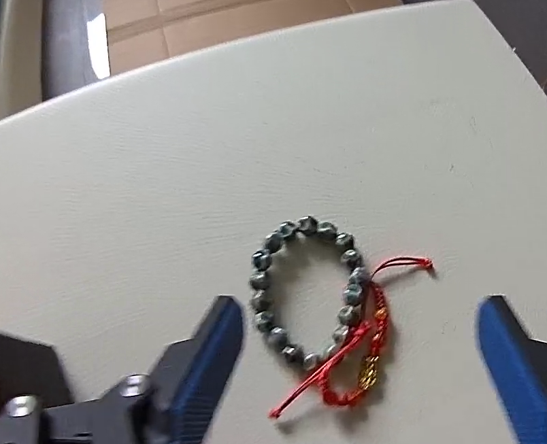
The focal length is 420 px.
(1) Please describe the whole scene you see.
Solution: I see a pale, smooth surface with a bracelet of dark, mottled beads lying on it, along with a red cord that has gold-coloured parts. My gripper's blue-edged fingers show at the lower left and right. Beyond the far edge of the surface there is something brown that looks like cardboard, and a dark, shiny area.
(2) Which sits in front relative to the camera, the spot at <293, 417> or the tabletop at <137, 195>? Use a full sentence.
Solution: Comparing the spot at <293, 417> and the tabletop at <137, 195>, the smaller distance from the camera belongs to the spot at <293, 417>.
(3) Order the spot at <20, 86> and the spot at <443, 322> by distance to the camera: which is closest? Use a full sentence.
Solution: Measured from the camera, the closer of the spot at <20, 86> and the spot at <443, 322> is the spot at <443, 322>.
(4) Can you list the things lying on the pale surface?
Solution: A dark beaded bracelet and a red cord with gold-coloured parts
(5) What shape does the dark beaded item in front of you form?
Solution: An oval loop
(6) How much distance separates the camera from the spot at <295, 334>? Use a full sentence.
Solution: The spot at <295, 334> has a depth from the camera of 18.5 centimetres.
